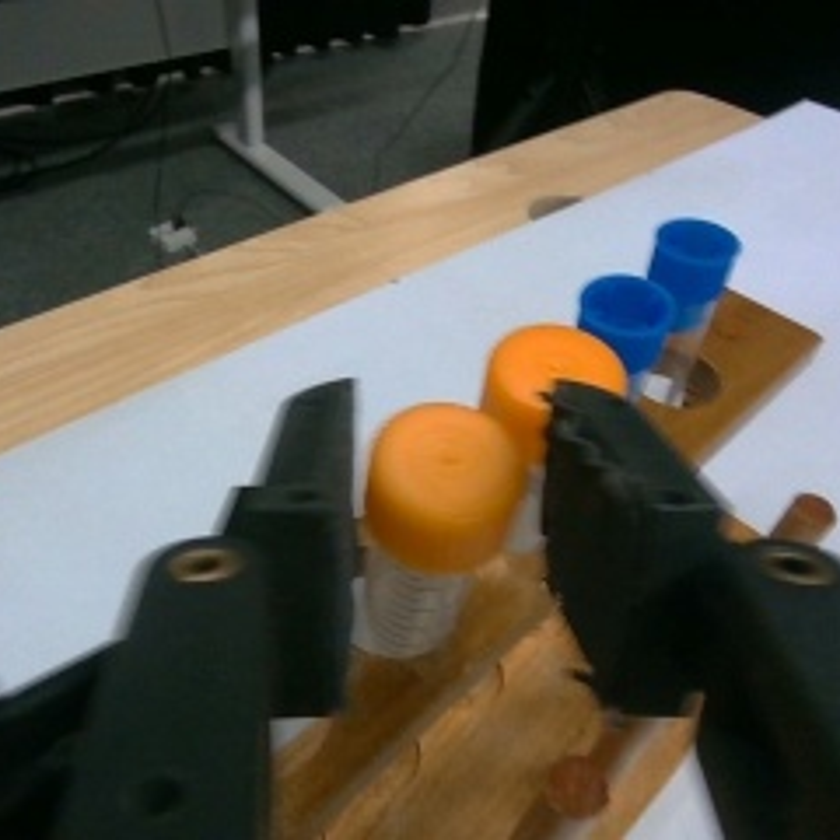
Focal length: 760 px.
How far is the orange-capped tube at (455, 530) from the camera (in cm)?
8.9
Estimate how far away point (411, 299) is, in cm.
34.2
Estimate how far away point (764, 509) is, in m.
0.263
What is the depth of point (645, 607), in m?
0.074
